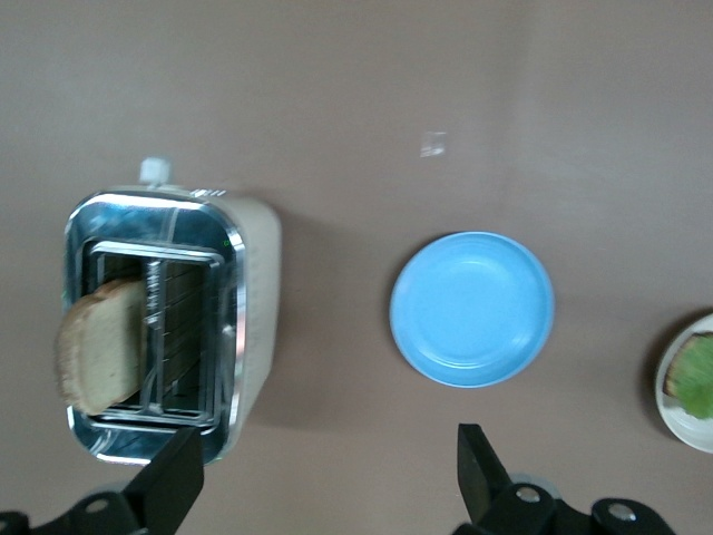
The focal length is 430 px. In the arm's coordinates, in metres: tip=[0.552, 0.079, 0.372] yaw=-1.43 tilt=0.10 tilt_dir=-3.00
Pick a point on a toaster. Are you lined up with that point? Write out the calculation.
Toaster: pixel (202, 245)
Going straight down, the gripper lands at: (351, 263)
Gap right in the image: about -0.118 m
Gap up in the image: about 0.049 m
Image right, in the arm's axes = (cos(yaw), sin(yaw)) = (cos(-1.43), sin(-1.43)) = (0.140, -0.990)
Image up, in the arm's axes = (-sin(yaw), cos(yaw)) = (0.990, 0.140)
Move = gap right * image right + gap up * image up = -0.118 * (0.140, -0.990) + 0.049 * (0.990, 0.140) = (0.032, 0.124) m
Goal = tip + move = (0.552, 0.079) + (0.032, 0.124) = (0.584, 0.203) m
Length of the move = sqrt(0.032^2 + 0.124^2) = 0.128 m
Lined up (within 0.02 m)? 0.128 >= 0.02, so no
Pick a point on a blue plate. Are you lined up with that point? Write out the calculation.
Blue plate: pixel (471, 300)
Going straight down, the gripper lands at: (351, 263)
Gap right in the image: about 0.150 m
Gap up in the image: about -0.047 m
Image right, in the arm's axes = (cos(yaw), sin(yaw)) = (cos(-1.43), sin(-1.43)) = (0.140, -0.990)
Image up, in the arm's axes = (-sin(yaw), cos(yaw)) = (0.990, 0.140)
Move = gap right * image right + gap up * image up = 0.150 * (0.140, -0.990) + (-0.047) * (0.990, 0.140) = (-0.026, -0.155) m
Goal = tip + move = (0.552, 0.079) + (-0.026, -0.155) = (0.526, -0.076) m
Length of the move = sqrt((-0.026)^2 + (-0.155)^2) = 0.157 m
Lined up (within 0.02 m)? 0.157 >= 0.02, so no
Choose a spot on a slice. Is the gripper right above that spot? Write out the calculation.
Slice: pixel (100, 346)
Going straight down, the gripper lands at: (351, 263)
Gap right in the image: about -0.196 m
Gap up in the image: about -0.027 m
Image right, in the arm's axes = (cos(yaw), sin(yaw)) = (cos(-1.43), sin(-1.43)) = (0.140, -0.990)
Image up, in the arm's axes = (-sin(yaw), cos(yaw)) = (0.990, 0.140)
Move = gap right * image right + gap up * image up = -0.196 * (0.140, -0.990) + (-0.027) * (0.990, 0.140) = (-0.054, 0.190) m
Goal = tip + move = (0.552, 0.079) + (-0.054, 0.190) = (0.498, 0.269) m
Length of the move = sqrt((-0.054)^2 + 0.190^2) = 0.198 m
Lined up (within 0.02 m)? 0.198 >= 0.02, so no
